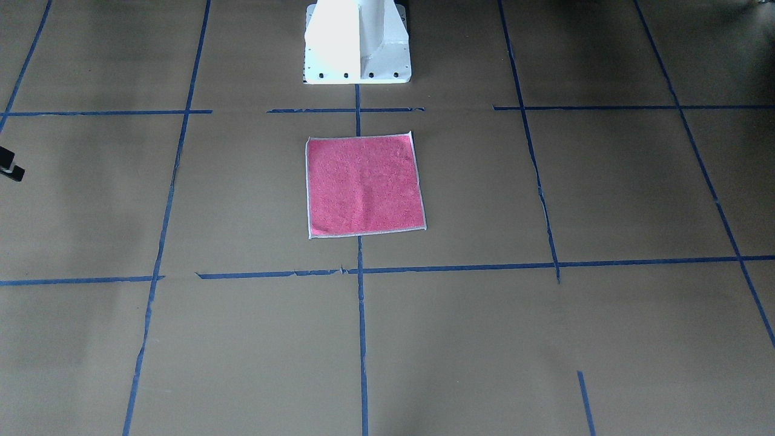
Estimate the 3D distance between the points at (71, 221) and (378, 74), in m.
0.74
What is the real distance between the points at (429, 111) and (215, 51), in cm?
55.8
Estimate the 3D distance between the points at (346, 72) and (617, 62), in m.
0.71
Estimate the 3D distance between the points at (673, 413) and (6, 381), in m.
1.18
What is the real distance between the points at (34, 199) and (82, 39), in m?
0.46
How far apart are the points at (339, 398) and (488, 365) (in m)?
0.28
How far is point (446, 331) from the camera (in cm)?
79.0
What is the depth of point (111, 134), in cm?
93.5
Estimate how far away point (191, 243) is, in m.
0.84
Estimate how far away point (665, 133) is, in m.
1.01
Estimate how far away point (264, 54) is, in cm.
105.7
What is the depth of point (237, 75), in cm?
101.9
